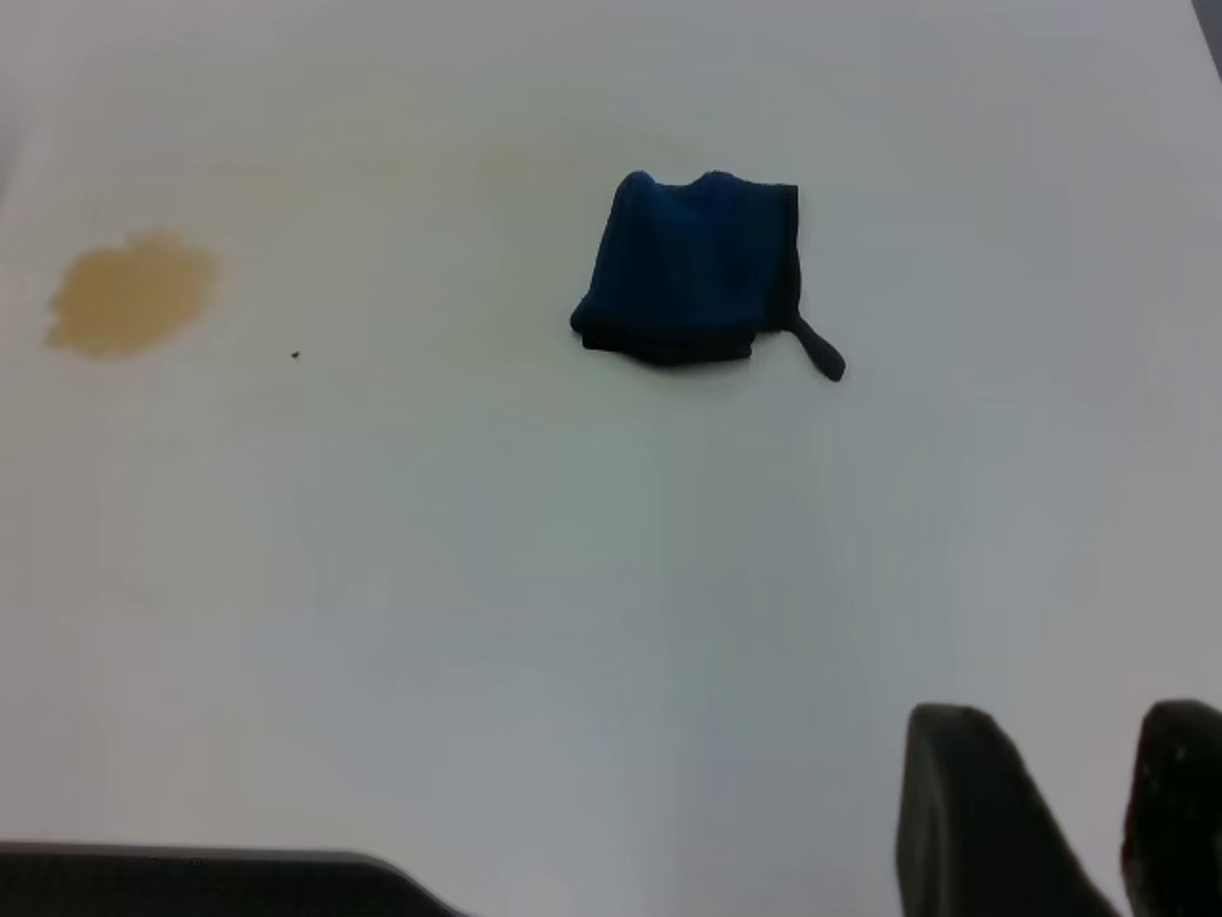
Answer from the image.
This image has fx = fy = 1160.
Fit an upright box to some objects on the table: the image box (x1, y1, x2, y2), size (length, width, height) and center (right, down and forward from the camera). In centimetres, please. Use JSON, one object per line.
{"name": "dark blue cloth", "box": [571, 172, 844, 380], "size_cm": [13.0, 11.8, 1.9], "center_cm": [4.4, -9.9, 60.7]}

